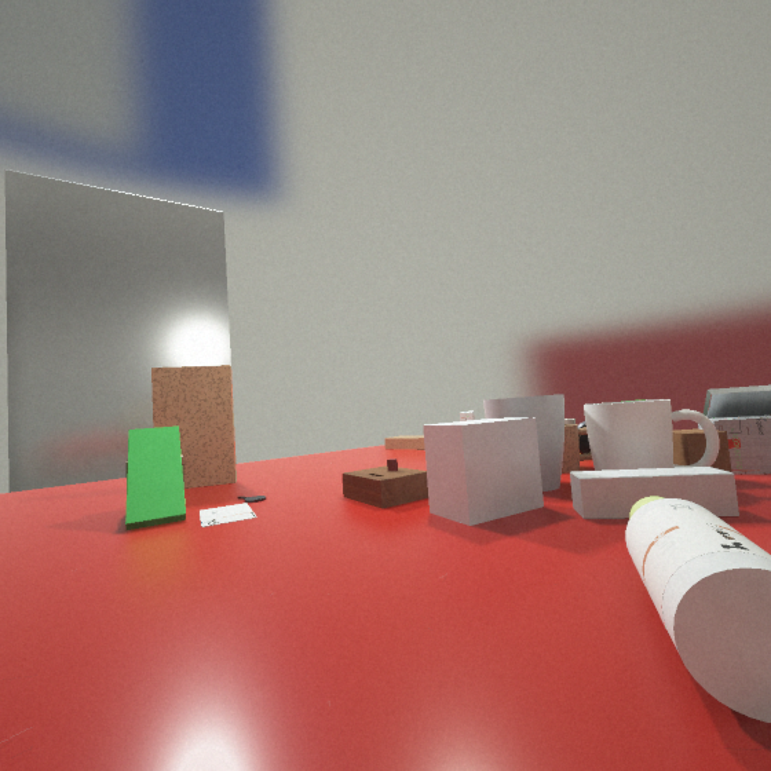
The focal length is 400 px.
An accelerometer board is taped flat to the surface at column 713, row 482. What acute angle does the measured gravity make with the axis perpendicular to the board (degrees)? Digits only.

90

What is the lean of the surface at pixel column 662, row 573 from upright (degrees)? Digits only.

28

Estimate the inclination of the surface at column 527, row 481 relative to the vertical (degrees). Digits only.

0

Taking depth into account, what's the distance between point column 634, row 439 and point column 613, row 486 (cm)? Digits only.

9

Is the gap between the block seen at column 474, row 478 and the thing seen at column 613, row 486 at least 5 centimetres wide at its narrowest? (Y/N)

N

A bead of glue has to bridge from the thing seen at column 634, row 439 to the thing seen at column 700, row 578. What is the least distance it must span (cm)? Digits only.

17

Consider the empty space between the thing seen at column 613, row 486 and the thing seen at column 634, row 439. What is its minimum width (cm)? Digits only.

4

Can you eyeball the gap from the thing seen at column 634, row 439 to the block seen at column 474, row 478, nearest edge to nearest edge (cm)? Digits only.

8

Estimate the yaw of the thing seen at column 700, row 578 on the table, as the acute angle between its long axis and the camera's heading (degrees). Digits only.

22

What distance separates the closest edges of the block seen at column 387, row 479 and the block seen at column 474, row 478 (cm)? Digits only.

5

